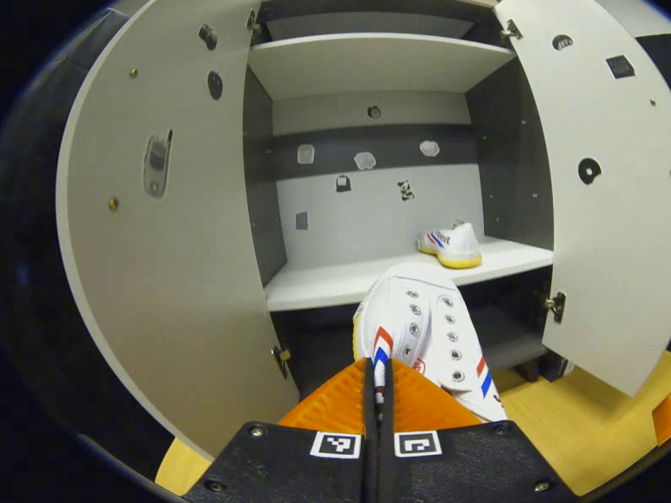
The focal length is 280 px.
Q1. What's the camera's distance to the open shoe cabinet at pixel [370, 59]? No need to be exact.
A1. 40 centimeters

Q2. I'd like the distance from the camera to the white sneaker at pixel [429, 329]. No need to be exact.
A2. 18 centimeters

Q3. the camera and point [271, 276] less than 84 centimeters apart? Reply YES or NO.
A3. YES

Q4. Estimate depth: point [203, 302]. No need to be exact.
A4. 20 centimeters

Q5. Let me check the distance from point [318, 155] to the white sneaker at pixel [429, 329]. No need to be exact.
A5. 56 centimeters

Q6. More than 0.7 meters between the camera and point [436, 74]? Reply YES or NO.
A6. NO

